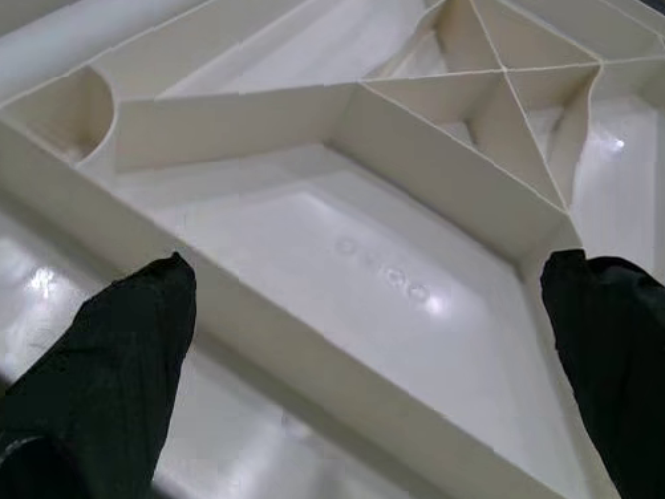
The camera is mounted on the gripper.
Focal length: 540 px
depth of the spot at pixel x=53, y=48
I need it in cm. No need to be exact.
Somewhere near 16 cm.
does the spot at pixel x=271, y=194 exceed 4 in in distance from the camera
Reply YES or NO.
YES
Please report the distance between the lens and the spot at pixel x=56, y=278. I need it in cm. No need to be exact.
14 cm.
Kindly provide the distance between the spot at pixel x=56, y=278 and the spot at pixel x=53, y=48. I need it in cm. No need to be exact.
7 cm or so.
